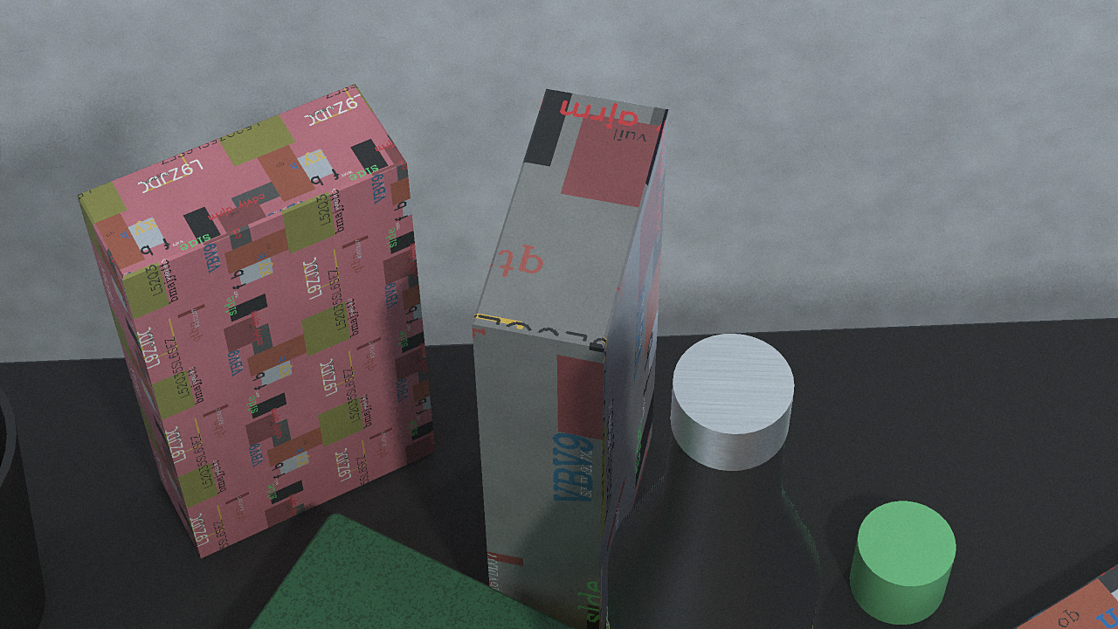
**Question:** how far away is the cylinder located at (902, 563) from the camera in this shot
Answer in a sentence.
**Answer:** The depth at the cylinder located at (902, 563) is 29.1 in.

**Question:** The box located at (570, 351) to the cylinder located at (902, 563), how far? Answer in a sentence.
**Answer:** Taking depth into account, the box located at (570, 351) and the cylinder located at (902, 563) are 7.4 in apart.

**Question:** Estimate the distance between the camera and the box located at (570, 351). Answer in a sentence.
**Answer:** The range from the camera to the box located at (570, 351) is 24.0 in.

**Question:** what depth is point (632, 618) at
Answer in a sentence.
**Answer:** The distance from the camera to point (632, 618) is 23.7 in.

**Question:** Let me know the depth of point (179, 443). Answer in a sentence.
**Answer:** The range from the camera to point (179, 443) is 28.2 in.

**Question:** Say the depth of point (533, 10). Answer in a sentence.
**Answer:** The z-distance from the camera to point (533, 10) is 44.9 in.

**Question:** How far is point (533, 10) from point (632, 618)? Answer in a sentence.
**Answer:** The distance separating point (533, 10) and point (632, 618) is roughly 23.3 in.

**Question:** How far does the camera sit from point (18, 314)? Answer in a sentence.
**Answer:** The range from the camera to point (18, 314) is 52.6 in.

